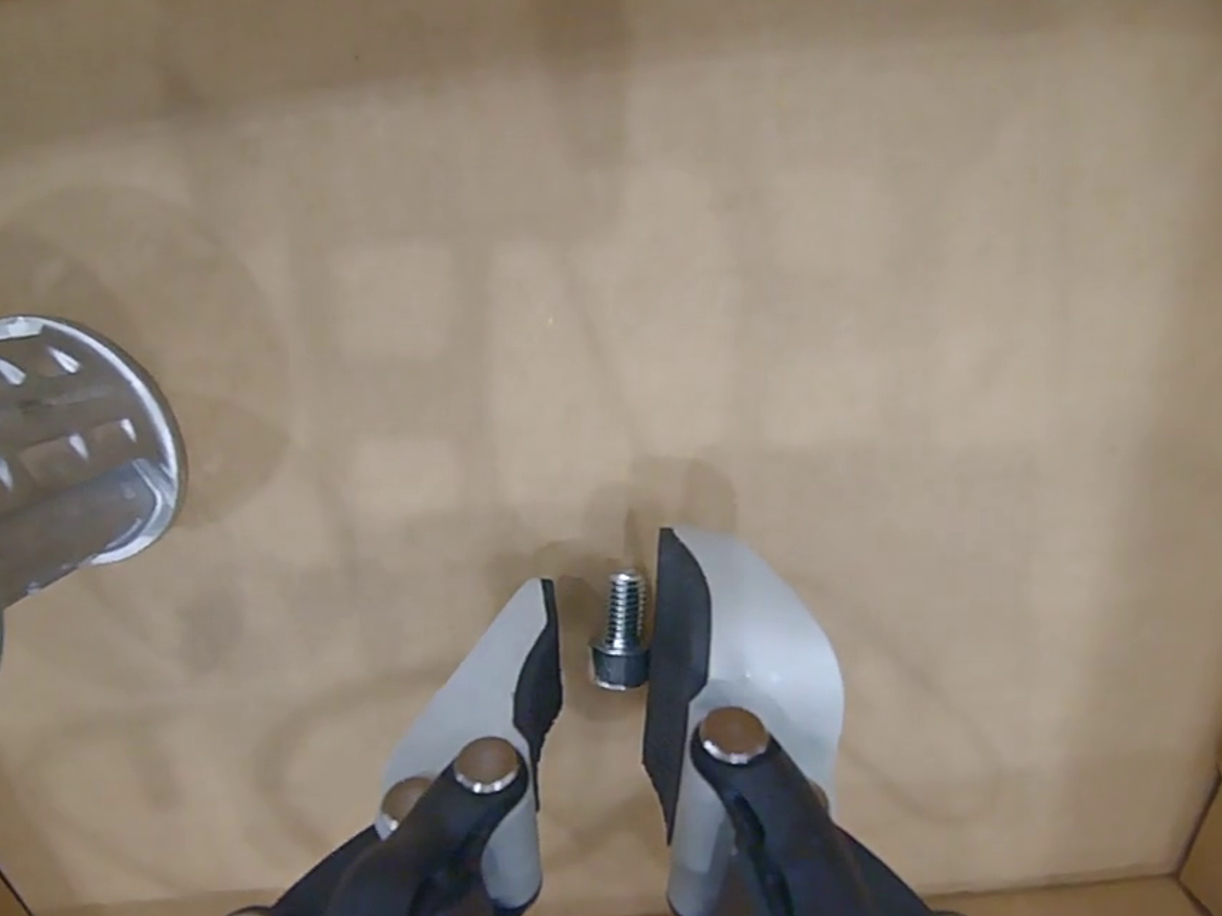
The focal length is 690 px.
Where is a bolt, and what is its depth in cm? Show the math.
Position in the image: (622, 659)
Edge pixels: (619, 571), (619, 690)
Size in pixels = 690 - 571 = 119 px
Physical size ≈ 2.2 cm
Depth = focal length · physical size / size in pixels = 690 · 2.2 / 119 = 12.8 cm
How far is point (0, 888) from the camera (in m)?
0.162
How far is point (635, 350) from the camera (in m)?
0.117
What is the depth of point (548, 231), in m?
0.109
